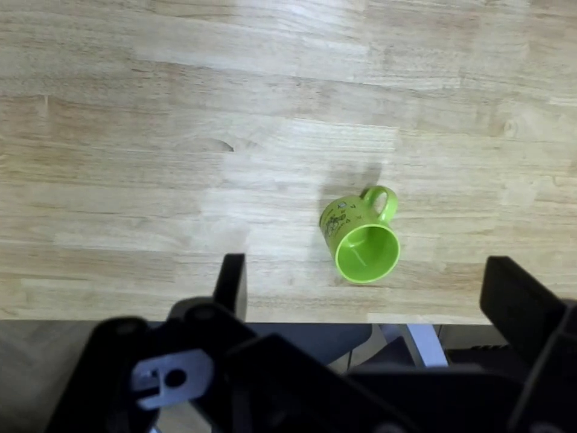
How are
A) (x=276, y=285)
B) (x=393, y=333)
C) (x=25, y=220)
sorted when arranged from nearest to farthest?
(x=25, y=220) → (x=276, y=285) → (x=393, y=333)

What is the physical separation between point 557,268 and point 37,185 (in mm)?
798

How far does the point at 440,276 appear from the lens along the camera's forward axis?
71.6 centimetres

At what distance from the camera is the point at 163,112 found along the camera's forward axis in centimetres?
54.7

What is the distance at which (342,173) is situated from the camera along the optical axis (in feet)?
2.017

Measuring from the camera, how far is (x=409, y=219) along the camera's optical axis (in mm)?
661

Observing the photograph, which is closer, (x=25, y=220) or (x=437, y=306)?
(x=25, y=220)

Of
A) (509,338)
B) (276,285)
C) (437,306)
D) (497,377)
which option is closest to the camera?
(497,377)

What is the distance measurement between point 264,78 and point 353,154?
15.7cm

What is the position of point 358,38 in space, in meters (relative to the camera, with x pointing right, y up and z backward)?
(0.085, 0.217, -0.544)

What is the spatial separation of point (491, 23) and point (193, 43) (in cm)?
37.0

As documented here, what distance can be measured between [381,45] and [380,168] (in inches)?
6.36

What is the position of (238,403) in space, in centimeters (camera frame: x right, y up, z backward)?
(-1.1, -4.1, -9.7)

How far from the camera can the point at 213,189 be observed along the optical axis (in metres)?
0.598

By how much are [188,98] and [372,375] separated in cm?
50.5

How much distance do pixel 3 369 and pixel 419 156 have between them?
5.125 ft

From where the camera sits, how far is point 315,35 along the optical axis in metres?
0.535

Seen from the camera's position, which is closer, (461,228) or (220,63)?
(220,63)

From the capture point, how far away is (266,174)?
23.62 inches

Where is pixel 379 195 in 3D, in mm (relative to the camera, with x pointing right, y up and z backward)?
(124, 29, -605)

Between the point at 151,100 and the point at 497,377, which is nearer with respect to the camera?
the point at 497,377

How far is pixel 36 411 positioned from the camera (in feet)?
5.203

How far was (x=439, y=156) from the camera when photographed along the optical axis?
24.60 inches
